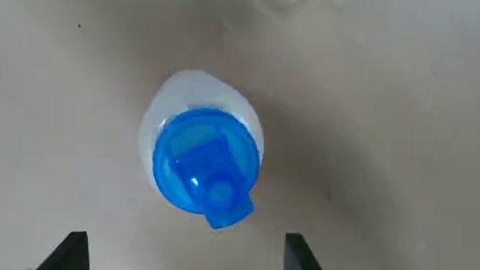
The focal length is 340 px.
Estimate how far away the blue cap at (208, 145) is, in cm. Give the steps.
Real size ≈ 6.1 cm
Opposite edges: (198, 213), (214, 108)
Size in the image = √((214 - 198)² + (213 - 108)²) = 106 px
Distance from the camera = focal length × real size / size in the image = 340 × 6.1 / 106 = 19.6 cm
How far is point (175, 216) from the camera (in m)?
0.459
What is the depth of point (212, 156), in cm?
18.0
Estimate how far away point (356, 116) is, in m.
0.447
